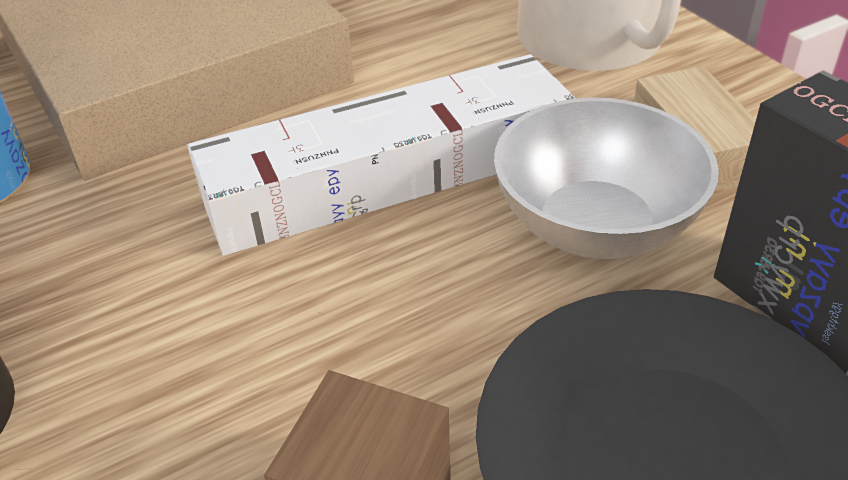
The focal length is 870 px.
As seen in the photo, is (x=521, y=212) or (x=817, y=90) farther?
(x=521, y=212)

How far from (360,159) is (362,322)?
3.13 inches

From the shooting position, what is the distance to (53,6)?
515mm

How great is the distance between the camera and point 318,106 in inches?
19.89

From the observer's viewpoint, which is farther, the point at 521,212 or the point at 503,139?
the point at 503,139

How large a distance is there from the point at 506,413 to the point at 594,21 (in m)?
0.266

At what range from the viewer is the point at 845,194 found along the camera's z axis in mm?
315

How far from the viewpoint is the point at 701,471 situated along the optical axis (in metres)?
0.317

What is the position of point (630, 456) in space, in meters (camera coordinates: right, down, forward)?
(0.076, 0.080, 0.323)

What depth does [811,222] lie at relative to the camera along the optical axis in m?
0.333

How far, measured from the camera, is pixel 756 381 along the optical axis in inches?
13.42

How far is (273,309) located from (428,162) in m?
0.106

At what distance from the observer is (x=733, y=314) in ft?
1.168

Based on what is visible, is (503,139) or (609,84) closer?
(503,139)

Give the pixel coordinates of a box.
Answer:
[363, 152]

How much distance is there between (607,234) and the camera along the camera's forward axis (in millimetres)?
363

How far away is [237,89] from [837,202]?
1.010 ft

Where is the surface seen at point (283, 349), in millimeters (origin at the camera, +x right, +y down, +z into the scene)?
(-60, 47, 372)
